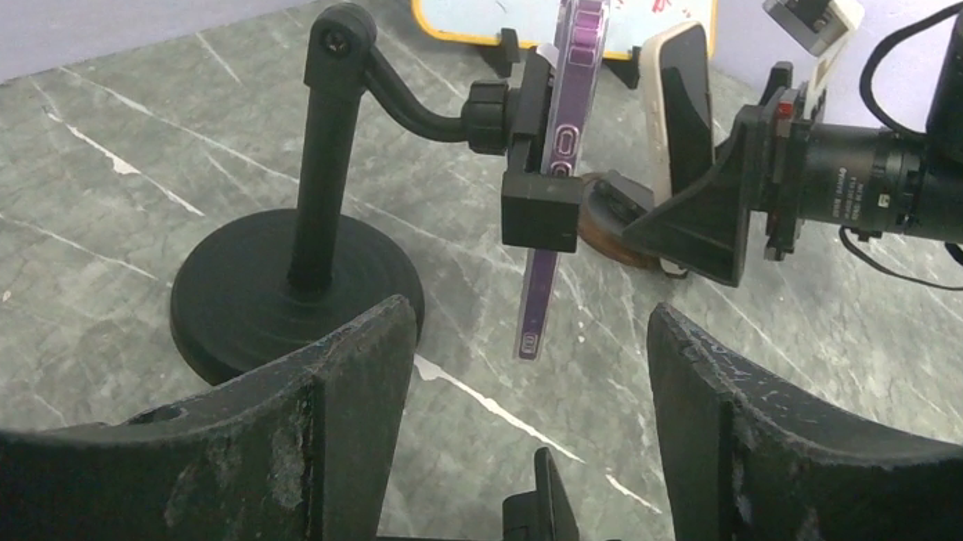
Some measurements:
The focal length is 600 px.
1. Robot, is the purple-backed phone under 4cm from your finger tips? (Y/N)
N
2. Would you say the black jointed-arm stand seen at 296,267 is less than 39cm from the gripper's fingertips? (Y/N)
Y
